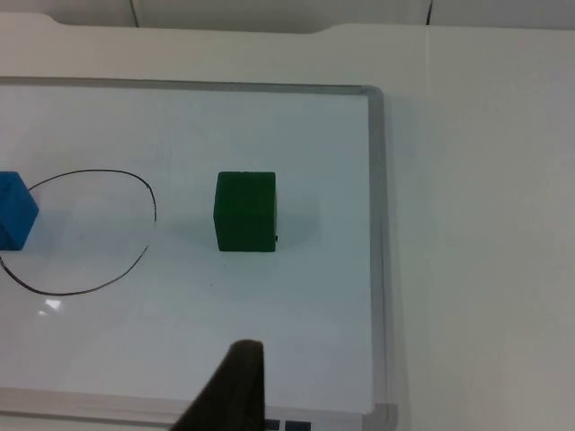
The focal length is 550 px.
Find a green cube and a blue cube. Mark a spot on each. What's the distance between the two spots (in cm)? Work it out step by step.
Green cube: pixel (244, 206), depth ≈ 43.7 cm
Blue cube: pixel (19, 208), depth ≈ 46.2 cm
Difference across the image ≈ 19.0 cm
Depth difference = 46.2 − 43.7 = 2.5 cm
Total distance = √(difference across the image² + depth difference²) = √(19.0² + 2.5²) = 19.2 cm
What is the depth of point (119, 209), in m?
0.509
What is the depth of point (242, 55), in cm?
67.2
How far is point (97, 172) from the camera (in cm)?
54.1
